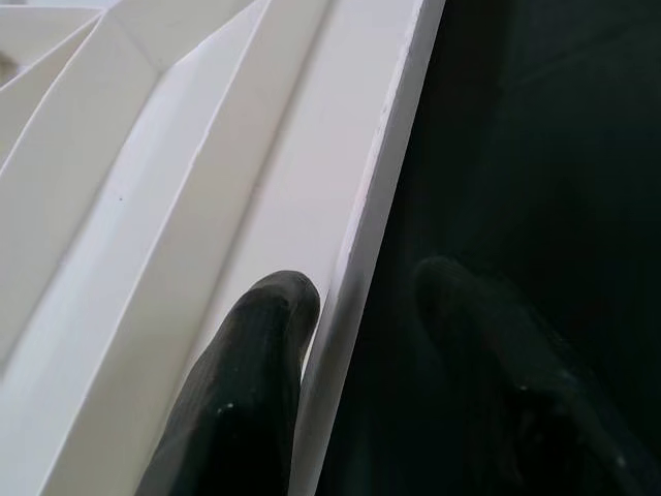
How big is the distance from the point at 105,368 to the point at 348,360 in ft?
0.239

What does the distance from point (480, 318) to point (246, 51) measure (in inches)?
6.33

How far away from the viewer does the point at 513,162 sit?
14.6 centimetres

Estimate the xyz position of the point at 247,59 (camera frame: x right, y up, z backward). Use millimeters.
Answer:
(-36, 80, -182)

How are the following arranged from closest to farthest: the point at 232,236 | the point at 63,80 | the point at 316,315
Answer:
the point at 316,315, the point at 232,236, the point at 63,80

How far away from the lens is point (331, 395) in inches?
3.88

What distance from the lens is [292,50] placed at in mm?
200

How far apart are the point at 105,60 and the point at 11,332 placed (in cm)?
15.4

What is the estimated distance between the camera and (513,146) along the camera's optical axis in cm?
15.0

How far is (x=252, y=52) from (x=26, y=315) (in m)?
0.165

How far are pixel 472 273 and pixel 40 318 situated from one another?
0.215 m

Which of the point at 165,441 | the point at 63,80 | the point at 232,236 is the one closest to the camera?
the point at 165,441

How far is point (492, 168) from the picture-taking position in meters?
0.147

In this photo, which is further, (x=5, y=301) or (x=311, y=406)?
(x=5, y=301)

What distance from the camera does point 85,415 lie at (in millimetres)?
115

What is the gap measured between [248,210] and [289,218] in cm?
2.1

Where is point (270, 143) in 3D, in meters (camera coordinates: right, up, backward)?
(-0.027, 0.044, -0.185)

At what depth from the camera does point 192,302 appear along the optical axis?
0.151 metres

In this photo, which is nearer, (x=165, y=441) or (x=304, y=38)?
(x=165, y=441)

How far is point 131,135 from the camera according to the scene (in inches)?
9.58

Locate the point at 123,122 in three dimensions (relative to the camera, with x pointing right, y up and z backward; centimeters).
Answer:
(-12.1, 7.0, -24.4)

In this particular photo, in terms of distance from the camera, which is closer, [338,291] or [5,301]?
[338,291]

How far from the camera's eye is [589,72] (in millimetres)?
154
